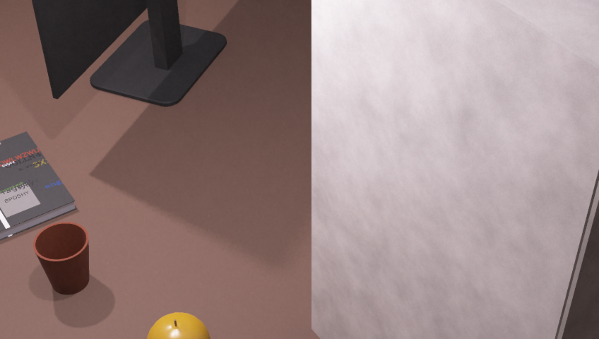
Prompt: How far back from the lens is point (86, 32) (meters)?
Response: 1.45

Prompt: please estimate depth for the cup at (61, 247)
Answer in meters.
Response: 1.32

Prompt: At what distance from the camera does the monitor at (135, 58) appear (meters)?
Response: 1.70

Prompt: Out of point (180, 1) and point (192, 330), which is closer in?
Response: point (192, 330)

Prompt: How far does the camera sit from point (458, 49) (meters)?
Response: 0.78

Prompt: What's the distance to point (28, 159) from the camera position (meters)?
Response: 1.49

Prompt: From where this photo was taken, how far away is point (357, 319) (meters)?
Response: 1.14

